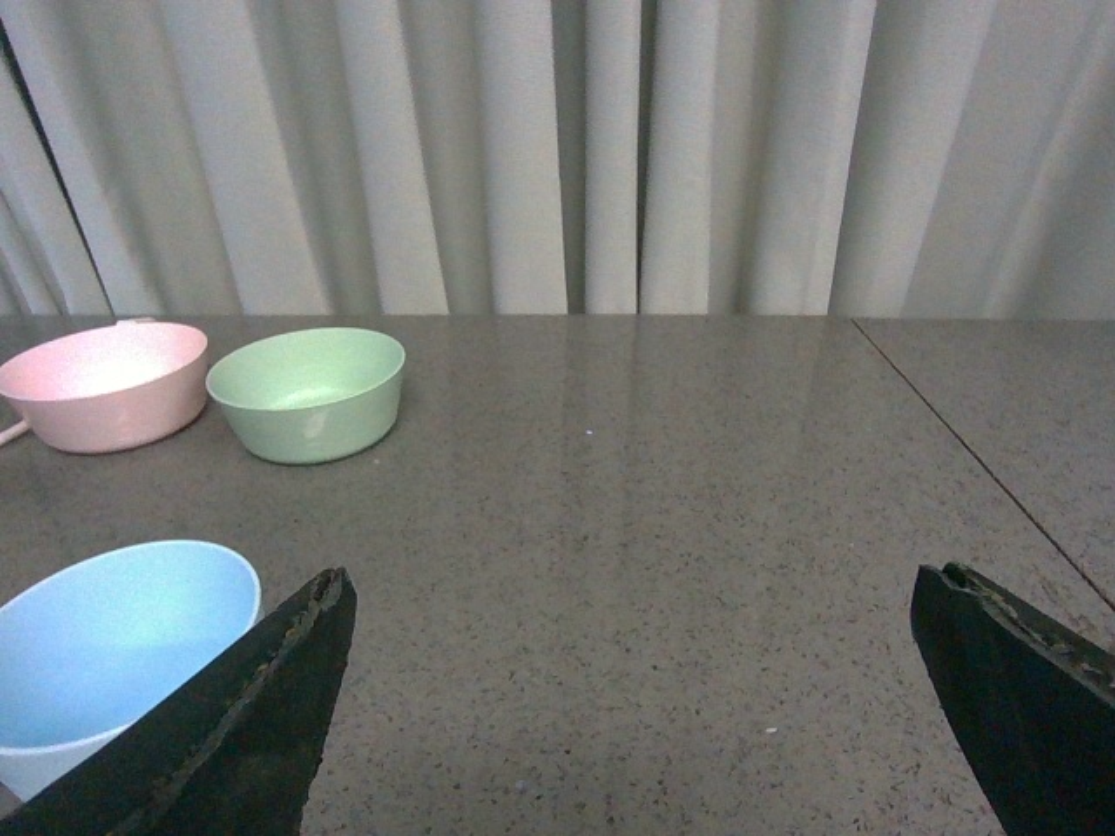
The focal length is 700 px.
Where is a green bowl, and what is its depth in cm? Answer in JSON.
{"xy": [319, 410], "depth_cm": 38.6}
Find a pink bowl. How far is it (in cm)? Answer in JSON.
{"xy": [114, 373], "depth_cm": 48.4}
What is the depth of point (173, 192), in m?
0.621
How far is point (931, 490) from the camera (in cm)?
38.8
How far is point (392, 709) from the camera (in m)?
0.266
